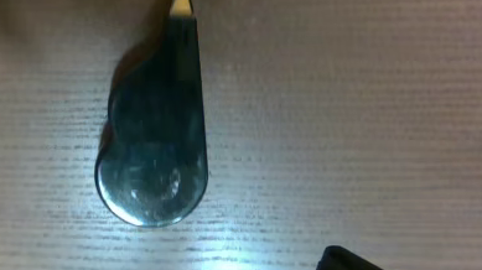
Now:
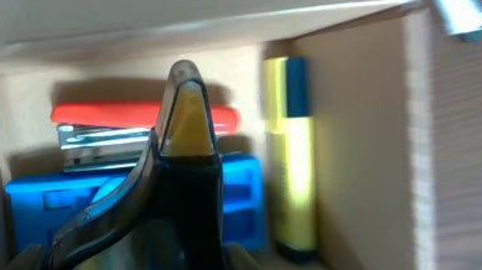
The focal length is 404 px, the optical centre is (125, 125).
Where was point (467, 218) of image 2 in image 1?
out of view
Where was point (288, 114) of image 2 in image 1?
out of view
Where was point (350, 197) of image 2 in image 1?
out of view
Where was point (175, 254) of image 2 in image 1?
moved
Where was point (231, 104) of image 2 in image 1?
out of view
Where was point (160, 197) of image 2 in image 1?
moved
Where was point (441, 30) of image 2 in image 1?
out of view
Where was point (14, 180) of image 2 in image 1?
out of view
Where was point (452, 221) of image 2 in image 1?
out of view
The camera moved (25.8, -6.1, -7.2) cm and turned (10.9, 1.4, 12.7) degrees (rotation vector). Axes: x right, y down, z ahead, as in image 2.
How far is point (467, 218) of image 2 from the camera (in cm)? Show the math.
In image 1: out of view, so can't triangulate
Estimated depth ~ 25.5 cm
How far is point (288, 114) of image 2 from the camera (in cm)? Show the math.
In image 1: out of view, so can't triangulate
Estimated depth ~ 21.9 cm
